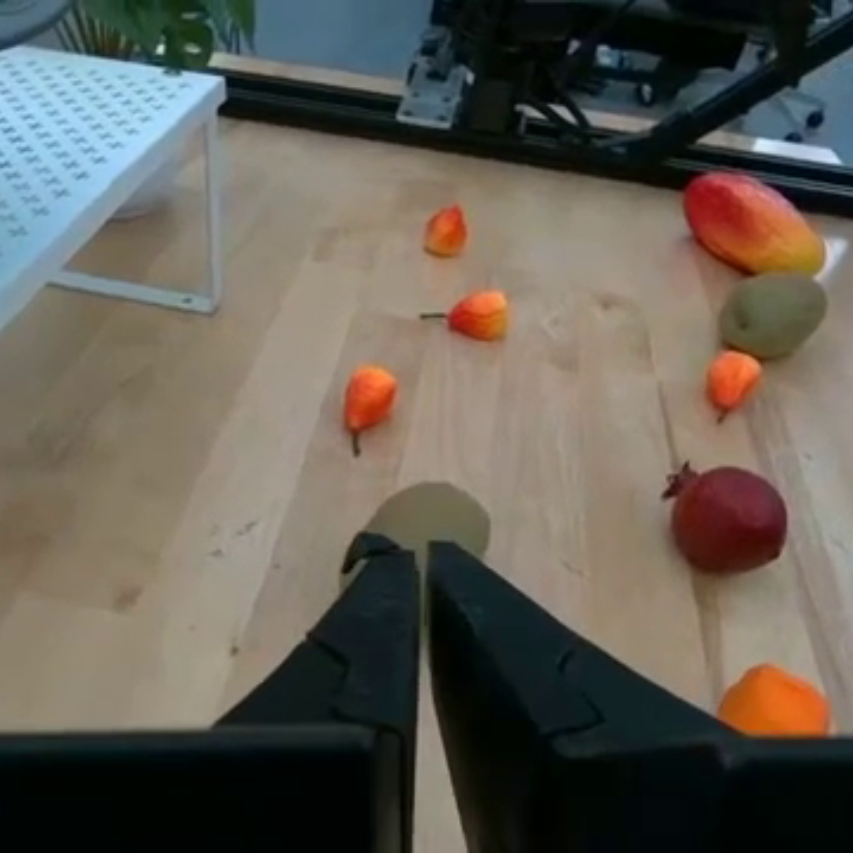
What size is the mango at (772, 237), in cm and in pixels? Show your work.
Actual span: about 12.0 cm
Endpoints: (685, 190), (822, 265)
Span in the image = sqrt((822 - 685)^2 + (265 - 190)^2) = 156 px
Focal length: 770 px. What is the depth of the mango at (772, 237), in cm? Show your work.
Depth = focal length * actual span / span in the image = 770 * 12.0 / 156 = 59.2 cm
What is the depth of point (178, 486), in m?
0.36
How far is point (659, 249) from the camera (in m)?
0.59
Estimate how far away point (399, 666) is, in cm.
6.9
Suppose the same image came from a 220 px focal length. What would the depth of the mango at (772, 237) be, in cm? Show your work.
Depth = focal length * actual span / span in the image = 220 * 12.0 / 156 = 16.9 cm
